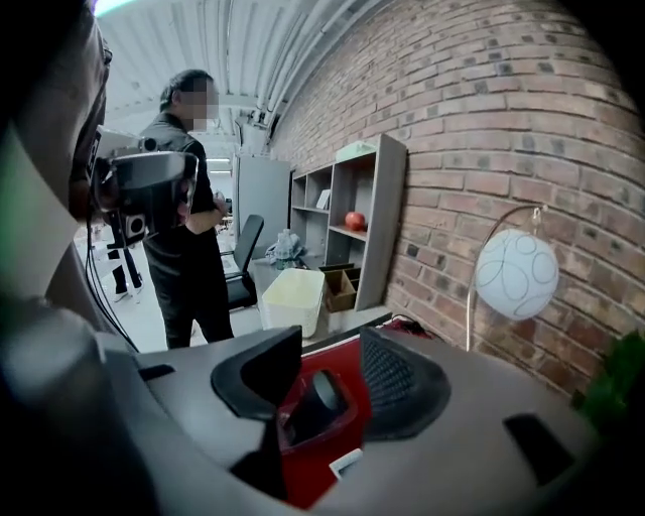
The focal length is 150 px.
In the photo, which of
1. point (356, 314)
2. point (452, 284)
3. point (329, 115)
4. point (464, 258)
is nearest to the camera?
point (464, 258)

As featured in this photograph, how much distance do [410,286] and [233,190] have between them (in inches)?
61.75

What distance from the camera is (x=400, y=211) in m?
0.495

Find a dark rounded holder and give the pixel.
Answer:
(314, 401)

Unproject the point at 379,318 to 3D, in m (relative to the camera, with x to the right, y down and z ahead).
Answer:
(0.191, 0.242, 0.520)

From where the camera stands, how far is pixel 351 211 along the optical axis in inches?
27.46

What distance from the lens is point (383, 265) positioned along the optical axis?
536mm

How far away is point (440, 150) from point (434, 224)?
225 mm

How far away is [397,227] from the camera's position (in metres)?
0.510

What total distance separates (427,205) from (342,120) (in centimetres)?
73.3

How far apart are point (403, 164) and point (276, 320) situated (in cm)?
62.3

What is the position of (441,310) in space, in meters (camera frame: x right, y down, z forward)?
(0.350, 0.176, 0.385)

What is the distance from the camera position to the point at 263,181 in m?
1.324

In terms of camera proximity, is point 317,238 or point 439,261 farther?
point 317,238

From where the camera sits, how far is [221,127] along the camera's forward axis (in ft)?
7.066

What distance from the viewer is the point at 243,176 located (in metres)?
1.223

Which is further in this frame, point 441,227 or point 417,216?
point 417,216

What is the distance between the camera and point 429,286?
0.423 meters
